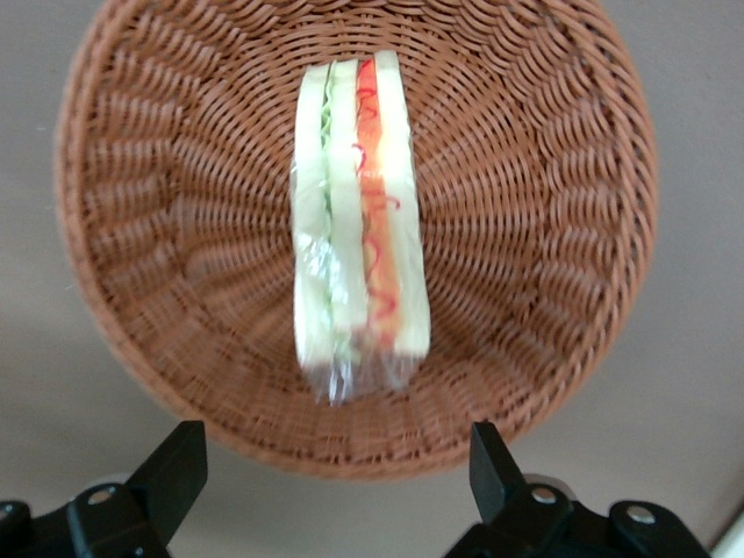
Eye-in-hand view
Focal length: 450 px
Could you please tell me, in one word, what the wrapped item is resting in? Basket
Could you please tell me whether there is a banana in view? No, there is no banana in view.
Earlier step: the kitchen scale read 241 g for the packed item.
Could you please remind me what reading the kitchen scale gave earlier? 241 g
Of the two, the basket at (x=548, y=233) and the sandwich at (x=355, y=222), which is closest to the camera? The sandwich is in front.
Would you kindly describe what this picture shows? A plastic-wrapped sandwich lies in a round brown wicker basket on a grey surface, with two black gripper fingers at the bottom edge of the view.
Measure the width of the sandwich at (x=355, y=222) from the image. About 0.05 meters across.
